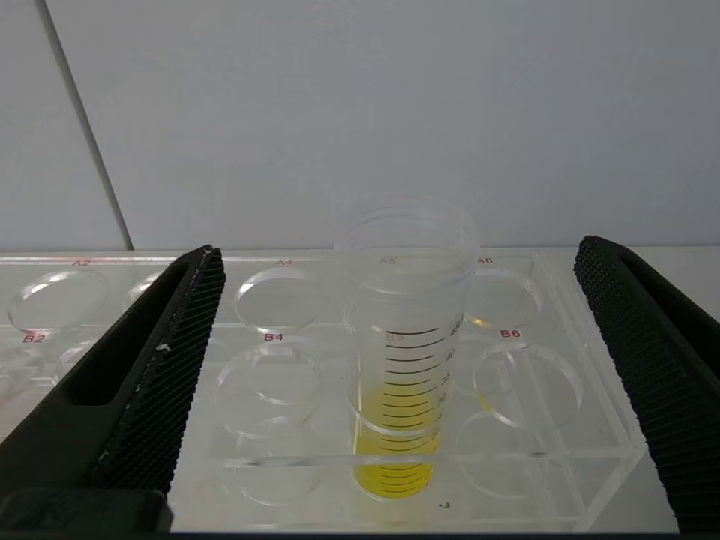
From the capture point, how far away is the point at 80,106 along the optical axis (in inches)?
9.53

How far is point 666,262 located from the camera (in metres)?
0.300

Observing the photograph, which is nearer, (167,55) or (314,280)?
(167,55)

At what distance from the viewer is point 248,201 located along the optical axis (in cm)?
28.0

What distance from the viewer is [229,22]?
0.721ft

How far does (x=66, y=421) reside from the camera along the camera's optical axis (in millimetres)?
74

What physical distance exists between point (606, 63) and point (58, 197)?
29.9 centimetres

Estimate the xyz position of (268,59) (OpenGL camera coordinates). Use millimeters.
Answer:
(-43, 99, -230)

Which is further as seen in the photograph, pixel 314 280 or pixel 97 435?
pixel 314 280

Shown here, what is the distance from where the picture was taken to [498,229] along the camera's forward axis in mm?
302

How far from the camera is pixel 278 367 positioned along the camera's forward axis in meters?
0.219

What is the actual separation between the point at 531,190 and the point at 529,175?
0.011 metres

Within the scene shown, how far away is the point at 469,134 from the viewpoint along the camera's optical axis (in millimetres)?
259

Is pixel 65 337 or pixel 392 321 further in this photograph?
pixel 65 337

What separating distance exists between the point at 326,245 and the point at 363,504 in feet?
0.538

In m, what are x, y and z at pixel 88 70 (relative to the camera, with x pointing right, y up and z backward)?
(-0.128, 0.094, -0.230)

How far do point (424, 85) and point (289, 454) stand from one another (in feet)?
0.593
